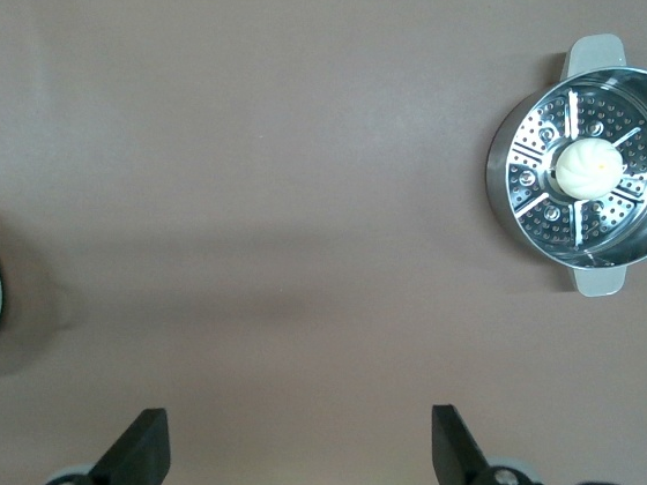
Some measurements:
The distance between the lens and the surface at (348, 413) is 66.3 cm.
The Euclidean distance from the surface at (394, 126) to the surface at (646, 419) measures 56.6 cm.
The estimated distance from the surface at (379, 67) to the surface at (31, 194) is 51.6 cm.
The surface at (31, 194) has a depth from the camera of 63.8 cm.
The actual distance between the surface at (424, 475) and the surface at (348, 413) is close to 15.4 cm.
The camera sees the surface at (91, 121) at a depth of 61.7 cm.
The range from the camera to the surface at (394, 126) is 59.5 cm.
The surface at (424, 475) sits 67.2 cm from the camera.
